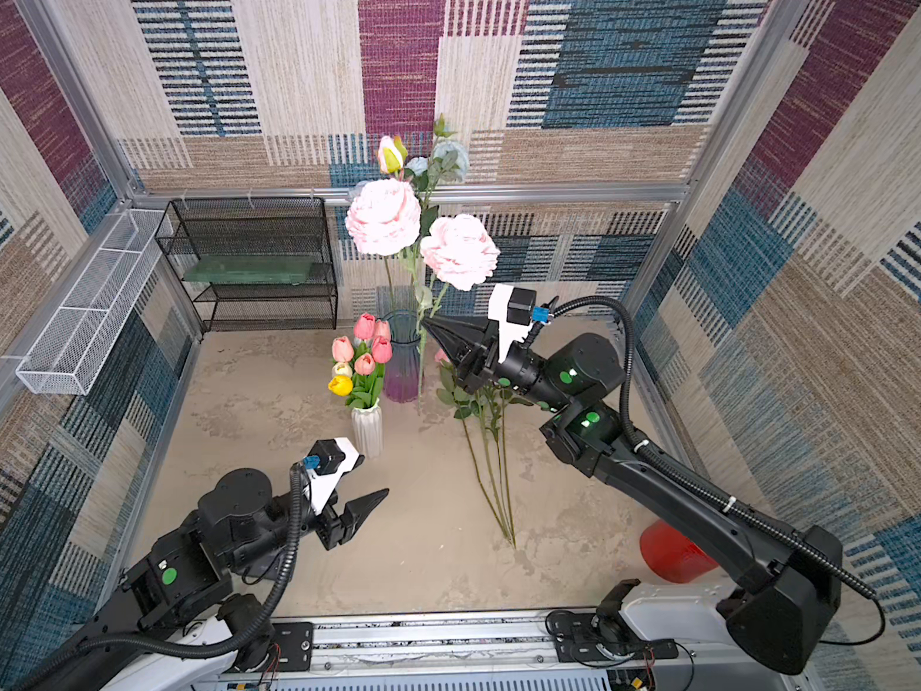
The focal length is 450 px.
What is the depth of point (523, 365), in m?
0.546
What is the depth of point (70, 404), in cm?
78.8
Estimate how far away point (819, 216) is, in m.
0.687
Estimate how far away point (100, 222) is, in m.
0.876
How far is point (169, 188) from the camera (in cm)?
95.0
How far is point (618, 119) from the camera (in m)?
0.864
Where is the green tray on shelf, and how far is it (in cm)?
(227, 268), 99.4 cm
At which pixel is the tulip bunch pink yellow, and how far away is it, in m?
(359, 364), 0.733 m
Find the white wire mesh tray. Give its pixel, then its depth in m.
(77, 344), 0.731 m
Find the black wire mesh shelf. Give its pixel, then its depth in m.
(246, 263), 1.103 m
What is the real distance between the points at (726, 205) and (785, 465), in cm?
50.3
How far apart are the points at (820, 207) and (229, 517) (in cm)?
94.0
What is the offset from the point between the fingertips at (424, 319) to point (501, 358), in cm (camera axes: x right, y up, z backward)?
8.8, -5.0, 4.0
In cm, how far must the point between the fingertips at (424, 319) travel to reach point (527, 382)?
15.1
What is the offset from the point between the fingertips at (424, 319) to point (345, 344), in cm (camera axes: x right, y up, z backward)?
-12.0, -2.3, -16.6
